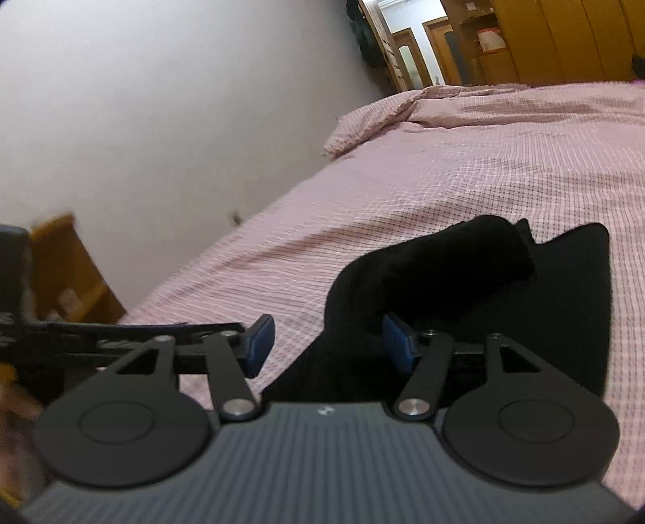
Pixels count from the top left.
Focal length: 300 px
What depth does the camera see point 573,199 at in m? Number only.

0.27

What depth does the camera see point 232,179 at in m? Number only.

1.59

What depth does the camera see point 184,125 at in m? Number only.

1.33

